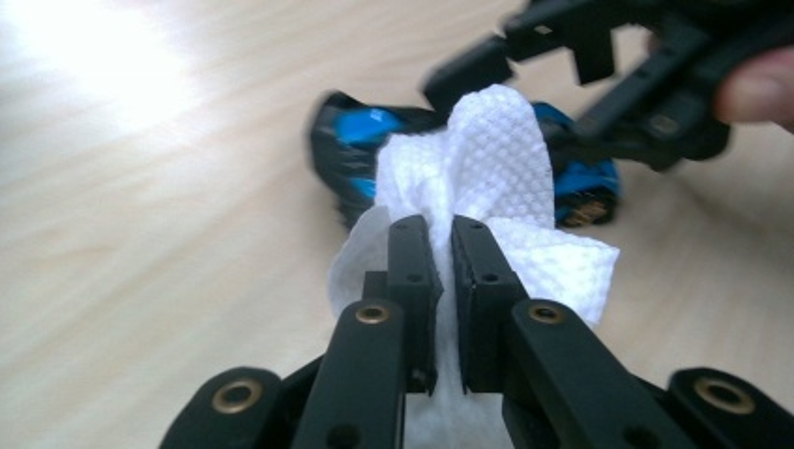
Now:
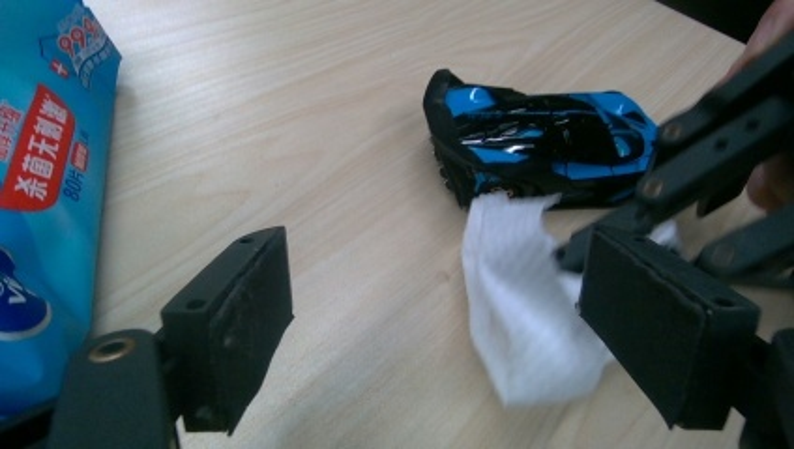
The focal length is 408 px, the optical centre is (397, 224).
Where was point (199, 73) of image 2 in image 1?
[70, 108]
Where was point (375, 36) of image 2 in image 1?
[285, 52]
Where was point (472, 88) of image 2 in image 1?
[374, 110]
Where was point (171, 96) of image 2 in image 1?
[31, 136]
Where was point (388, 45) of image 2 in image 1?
[299, 62]
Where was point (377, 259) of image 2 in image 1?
[259, 319]
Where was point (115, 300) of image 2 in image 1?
out of view
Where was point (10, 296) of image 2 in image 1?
out of view
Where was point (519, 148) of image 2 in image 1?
hidden
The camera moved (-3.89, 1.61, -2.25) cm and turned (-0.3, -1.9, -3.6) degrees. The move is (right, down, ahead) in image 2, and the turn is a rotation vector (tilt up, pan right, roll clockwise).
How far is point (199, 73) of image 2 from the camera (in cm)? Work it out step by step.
Match in image 1: (70, 108)
Lens distortion: small
Corrected for the turn = (70, 108) rotated by (0.3, 1.9, 3.6) degrees = (99, 89)
Disparity in x = 99 - 199 = -100 px
Pixels from centre = 99 - 397 = -298 px
Depth = (focal length · move right - pixels from centre · move ahead) / disparity = (408 · (-3.89) - (-298) · (-2.25)) / (-100) = (-1587.12 - 670.5) / (-100) = -2257.62 / (-100) = 22.6 cm
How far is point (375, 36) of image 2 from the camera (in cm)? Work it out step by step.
Match in image 1: (285, 52)
Lens distortion: small
Corrected for the turn = (285, 52) rotated by (0.3, 1.9, 3.6) degrees = (310, 45)
Disparity in x = 310 - 375 = -65 px
Pixels from centre = 310 - 397 = -87 px
Depth = (focal length · move right - pixels from centre · move ahead) / disparity = (408 · (-3.89) - (-87) · (-2.25)) / (-65) = (-1587.12 - 195.75) / (-65) = -1782.87 / (-65) = 27.4 cm
